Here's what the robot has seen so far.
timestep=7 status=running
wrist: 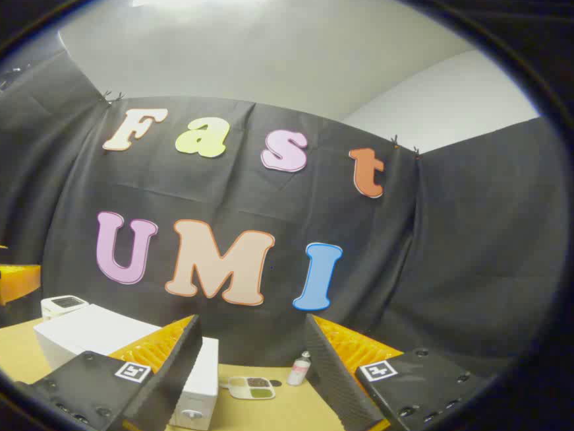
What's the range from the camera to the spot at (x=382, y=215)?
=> 880 millimeters
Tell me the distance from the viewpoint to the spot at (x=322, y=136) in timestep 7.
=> 930 millimeters
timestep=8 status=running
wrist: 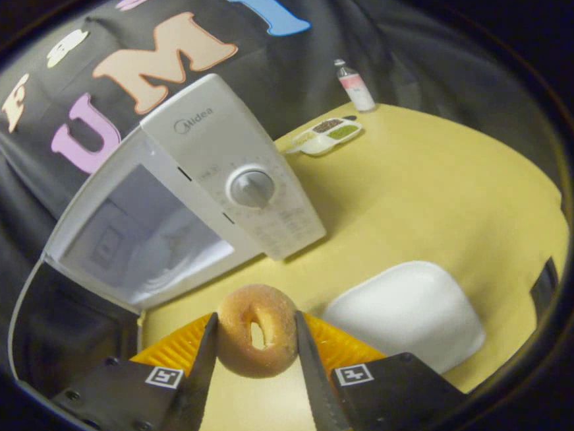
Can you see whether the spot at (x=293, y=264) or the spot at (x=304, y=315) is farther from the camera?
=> the spot at (x=293, y=264)
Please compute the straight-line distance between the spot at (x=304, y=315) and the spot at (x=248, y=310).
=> 41 millimeters
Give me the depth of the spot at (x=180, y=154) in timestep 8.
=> 156 millimeters
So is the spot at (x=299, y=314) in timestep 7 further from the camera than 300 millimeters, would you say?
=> yep
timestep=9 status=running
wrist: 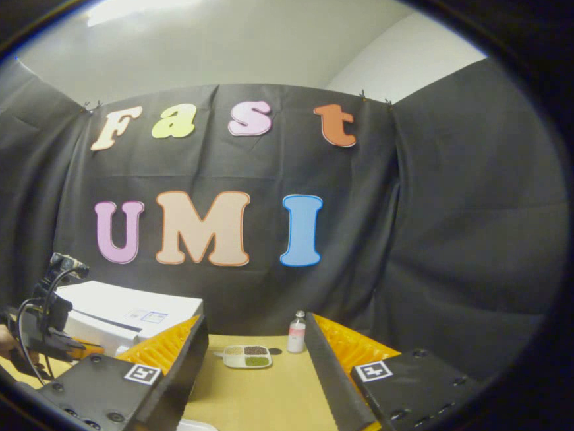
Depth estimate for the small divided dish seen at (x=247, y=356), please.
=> 525 millimeters
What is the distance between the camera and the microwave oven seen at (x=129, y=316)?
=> 308 millimeters
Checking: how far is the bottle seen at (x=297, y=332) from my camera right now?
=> 600 millimeters
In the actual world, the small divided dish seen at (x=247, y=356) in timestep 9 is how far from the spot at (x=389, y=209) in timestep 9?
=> 834 millimeters
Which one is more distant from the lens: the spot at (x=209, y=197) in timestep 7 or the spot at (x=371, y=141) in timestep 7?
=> the spot at (x=371, y=141) in timestep 7
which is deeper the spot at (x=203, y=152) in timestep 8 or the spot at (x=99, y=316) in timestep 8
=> the spot at (x=99, y=316) in timestep 8
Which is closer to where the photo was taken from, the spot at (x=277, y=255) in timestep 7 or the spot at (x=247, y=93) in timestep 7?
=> the spot at (x=277, y=255) in timestep 7
